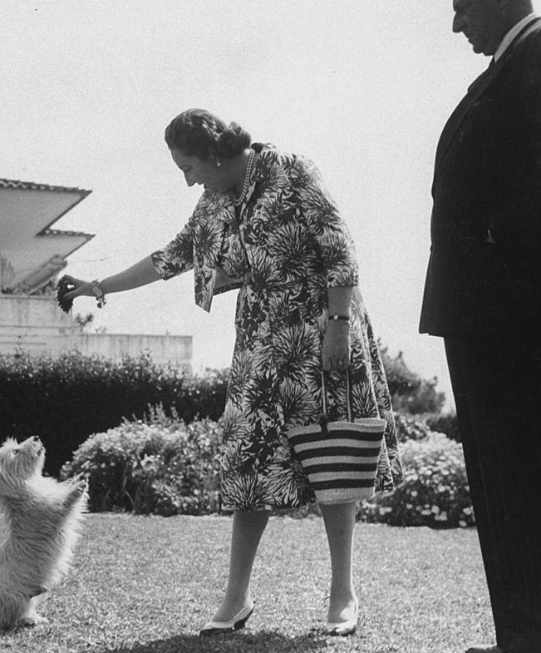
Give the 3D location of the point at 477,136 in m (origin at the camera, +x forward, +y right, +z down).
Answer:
(3.26, 0.64, -0.58)

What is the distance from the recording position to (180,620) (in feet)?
14.8

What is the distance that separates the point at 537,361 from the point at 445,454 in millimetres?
10008

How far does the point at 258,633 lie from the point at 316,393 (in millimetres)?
974

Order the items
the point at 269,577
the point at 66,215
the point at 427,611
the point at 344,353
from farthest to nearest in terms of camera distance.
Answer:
the point at 66,215 → the point at 269,577 → the point at 427,611 → the point at 344,353

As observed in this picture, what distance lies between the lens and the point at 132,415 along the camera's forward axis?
657 inches

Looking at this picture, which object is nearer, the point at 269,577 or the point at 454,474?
the point at 269,577

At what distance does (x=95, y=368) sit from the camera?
54.8 feet

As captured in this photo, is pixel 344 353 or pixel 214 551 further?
pixel 214 551

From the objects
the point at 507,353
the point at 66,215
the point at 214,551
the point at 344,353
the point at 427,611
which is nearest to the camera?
the point at 507,353

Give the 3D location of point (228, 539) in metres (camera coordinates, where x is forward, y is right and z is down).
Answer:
(8.71, -0.35, 1.77)

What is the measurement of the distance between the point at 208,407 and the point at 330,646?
1314cm

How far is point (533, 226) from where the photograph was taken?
3.16m

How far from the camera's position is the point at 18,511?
4572mm

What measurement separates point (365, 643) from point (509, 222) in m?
1.74

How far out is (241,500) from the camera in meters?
4.15

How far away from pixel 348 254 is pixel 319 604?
182 cm

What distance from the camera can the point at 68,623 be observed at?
4421 mm

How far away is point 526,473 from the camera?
3230mm

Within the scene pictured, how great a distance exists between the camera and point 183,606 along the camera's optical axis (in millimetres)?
4890

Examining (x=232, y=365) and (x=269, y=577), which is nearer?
(x=232, y=365)

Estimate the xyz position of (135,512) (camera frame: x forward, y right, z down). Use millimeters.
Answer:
(11644, -1507, 2071)

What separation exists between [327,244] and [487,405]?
3.79 feet
